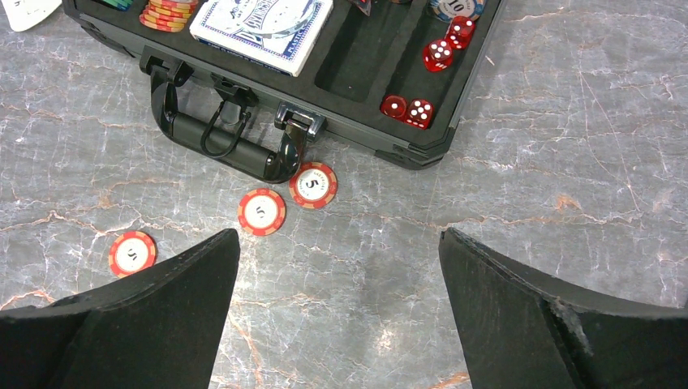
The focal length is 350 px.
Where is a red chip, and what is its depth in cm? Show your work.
Pixel: (132, 255)
Edge pixels: (108, 261), (154, 243)
Apparent size = √((154 − 108)² + (261 − 243)²) = 49 px
Actual size ≈ 4.1 cm
Distance from the camera = focal length × actual size / apparent size = 350 × 4.1 / 49 = 29.3 cm
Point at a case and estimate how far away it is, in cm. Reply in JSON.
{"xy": [364, 65], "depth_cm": 28.0}
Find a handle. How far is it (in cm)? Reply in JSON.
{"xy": [271, 166], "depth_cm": 27.6}
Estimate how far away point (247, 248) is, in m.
0.287
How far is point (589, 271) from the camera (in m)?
0.271
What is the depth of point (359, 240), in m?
0.284
